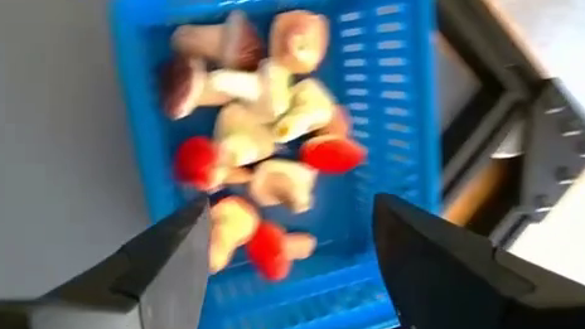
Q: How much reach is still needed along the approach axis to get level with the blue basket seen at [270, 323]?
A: ~0.049 metres
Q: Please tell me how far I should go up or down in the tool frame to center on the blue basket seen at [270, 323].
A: 0.081 metres down
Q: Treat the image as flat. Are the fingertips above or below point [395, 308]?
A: above
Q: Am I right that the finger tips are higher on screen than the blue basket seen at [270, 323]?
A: yes
